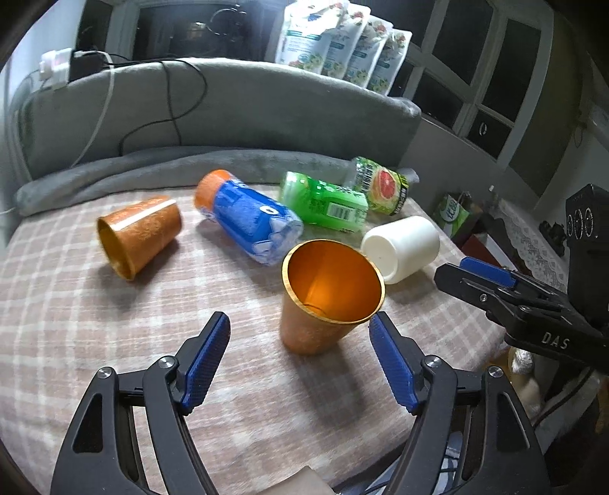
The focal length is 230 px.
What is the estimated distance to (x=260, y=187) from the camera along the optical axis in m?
0.37

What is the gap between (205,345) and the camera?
0.09 metres

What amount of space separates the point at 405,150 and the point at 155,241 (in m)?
0.55

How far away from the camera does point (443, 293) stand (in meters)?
0.29

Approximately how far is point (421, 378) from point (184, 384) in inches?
3.27

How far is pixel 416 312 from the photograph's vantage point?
10.12 inches

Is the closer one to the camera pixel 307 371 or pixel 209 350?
pixel 209 350

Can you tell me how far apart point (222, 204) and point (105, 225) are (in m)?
0.13

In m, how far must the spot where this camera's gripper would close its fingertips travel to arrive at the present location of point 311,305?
0.09

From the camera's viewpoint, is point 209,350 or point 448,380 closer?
point 448,380

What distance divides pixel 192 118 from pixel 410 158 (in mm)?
503

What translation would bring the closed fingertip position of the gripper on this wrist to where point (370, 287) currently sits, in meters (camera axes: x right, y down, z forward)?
(0.054, -0.009, 0.040)

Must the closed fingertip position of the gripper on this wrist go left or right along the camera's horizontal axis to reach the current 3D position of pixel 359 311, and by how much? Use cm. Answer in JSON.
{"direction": "right", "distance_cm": 4.6}

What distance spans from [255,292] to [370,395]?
0.15 m

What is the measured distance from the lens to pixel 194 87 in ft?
0.84

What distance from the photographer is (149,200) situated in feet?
0.68

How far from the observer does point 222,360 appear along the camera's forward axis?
0.17 meters

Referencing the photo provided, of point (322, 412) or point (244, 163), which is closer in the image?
point (322, 412)

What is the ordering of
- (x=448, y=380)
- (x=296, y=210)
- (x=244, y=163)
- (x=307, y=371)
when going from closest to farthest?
(x=448, y=380)
(x=307, y=371)
(x=296, y=210)
(x=244, y=163)

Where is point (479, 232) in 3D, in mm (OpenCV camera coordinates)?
(689, -78, 704)

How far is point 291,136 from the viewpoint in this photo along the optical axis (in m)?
0.38

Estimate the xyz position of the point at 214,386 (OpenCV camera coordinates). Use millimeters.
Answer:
(-68, 106, 155)

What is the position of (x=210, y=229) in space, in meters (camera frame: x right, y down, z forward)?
(-0.112, -0.029, 0.279)

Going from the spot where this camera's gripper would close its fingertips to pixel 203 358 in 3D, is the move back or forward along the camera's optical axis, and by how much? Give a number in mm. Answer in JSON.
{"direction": "back", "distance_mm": 52}

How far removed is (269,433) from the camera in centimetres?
13.8

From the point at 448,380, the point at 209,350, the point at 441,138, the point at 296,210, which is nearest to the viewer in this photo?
the point at 448,380

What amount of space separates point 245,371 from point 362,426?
112mm
